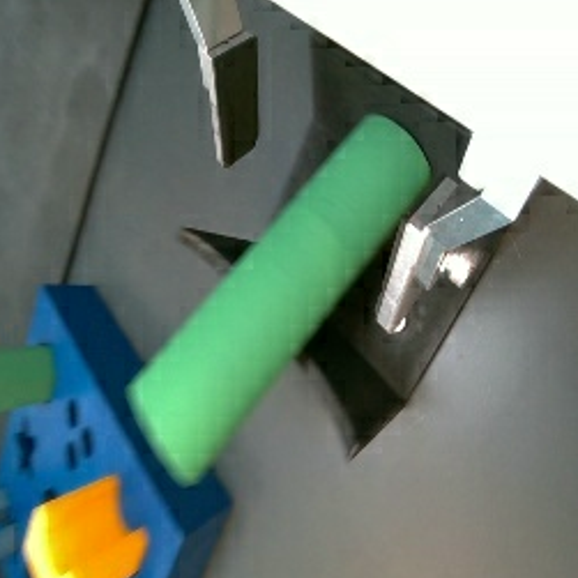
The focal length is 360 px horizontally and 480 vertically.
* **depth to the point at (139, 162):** 330 millimeters
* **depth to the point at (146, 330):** 321 millimeters
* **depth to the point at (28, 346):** 305 millimeters
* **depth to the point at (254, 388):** 145 millimeters
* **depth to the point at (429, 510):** 192 millimeters
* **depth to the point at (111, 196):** 353 millimeters
